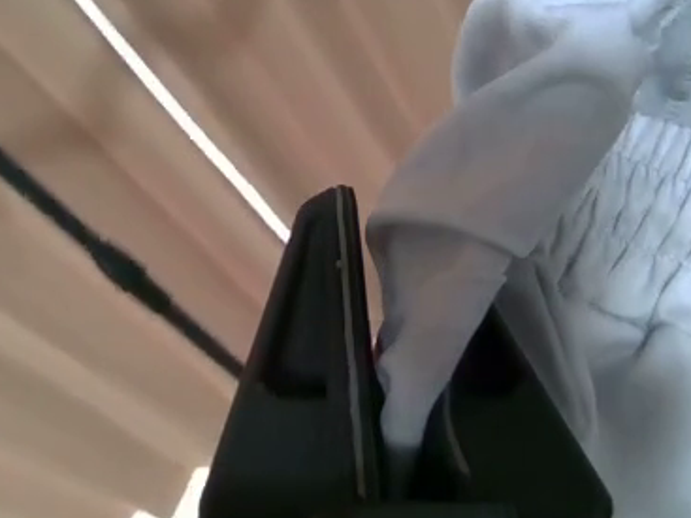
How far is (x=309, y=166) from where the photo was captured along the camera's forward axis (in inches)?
36.58

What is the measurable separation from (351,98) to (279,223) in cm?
21.6

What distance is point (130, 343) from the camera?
1.036m

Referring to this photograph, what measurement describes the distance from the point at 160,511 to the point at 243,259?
677mm

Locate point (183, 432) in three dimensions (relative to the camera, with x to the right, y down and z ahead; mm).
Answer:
(-320, 339, 1207)

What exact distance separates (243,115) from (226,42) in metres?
0.100

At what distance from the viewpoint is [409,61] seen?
89.3 cm

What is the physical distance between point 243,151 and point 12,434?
0.648 meters

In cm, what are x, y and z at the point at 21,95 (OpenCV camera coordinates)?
(-39.9, -20.2, 73.2)

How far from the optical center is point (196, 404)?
1197 millimetres

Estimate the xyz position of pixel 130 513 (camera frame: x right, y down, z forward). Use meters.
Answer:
(-0.453, 0.534, 1.289)

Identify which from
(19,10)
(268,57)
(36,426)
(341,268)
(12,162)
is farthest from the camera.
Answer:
(36,426)

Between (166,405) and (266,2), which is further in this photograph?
(166,405)

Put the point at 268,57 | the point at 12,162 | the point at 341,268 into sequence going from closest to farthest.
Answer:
1. the point at 341,268
2. the point at 12,162
3. the point at 268,57

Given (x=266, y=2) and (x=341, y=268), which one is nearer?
(x=341, y=268)

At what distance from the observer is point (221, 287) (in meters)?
1.051

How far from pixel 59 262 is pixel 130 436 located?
0.444m

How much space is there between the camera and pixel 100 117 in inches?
30.73

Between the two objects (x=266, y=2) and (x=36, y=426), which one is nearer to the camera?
(x=266, y=2)

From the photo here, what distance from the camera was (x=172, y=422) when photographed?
1.172 meters

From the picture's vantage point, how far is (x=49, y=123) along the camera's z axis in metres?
0.768

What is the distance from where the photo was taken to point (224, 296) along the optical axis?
3.487ft

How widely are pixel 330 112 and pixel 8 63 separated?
0.420 meters
